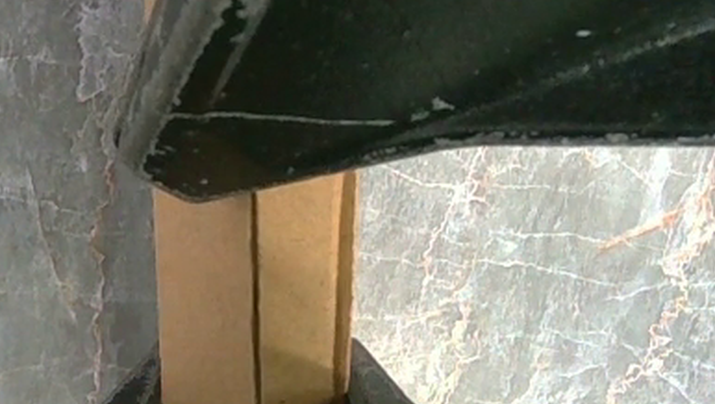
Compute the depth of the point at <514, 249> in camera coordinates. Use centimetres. about 20.0 cm
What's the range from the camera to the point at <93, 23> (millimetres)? about 170 mm
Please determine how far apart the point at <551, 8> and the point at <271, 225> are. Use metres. about 0.051 m
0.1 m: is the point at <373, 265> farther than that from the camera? yes
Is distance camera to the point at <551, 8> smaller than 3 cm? no
